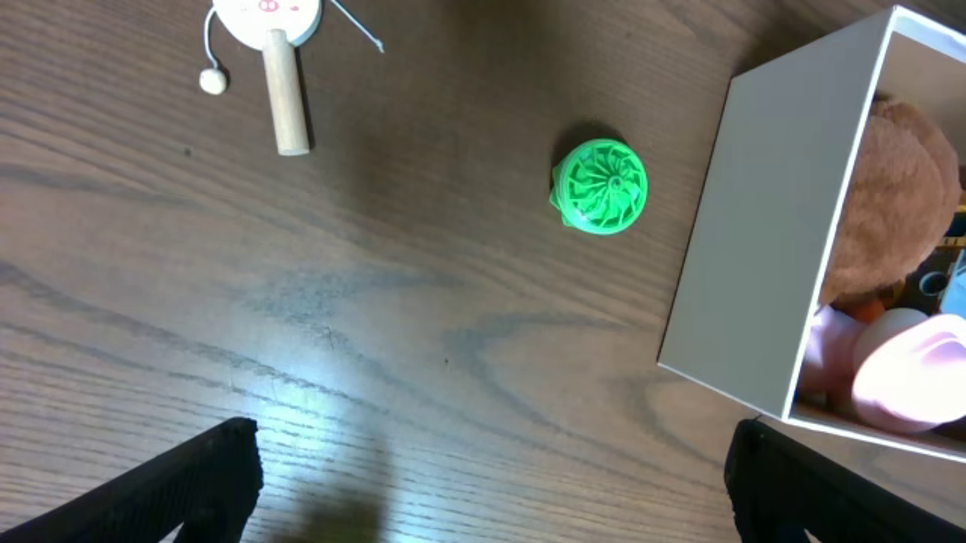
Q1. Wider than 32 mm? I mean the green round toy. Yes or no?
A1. Yes

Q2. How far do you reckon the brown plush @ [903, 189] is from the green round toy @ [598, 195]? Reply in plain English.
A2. The Euclidean distance from the brown plush @ [903, 189] to the green round toy @ [598, 195] measures 144 mm.

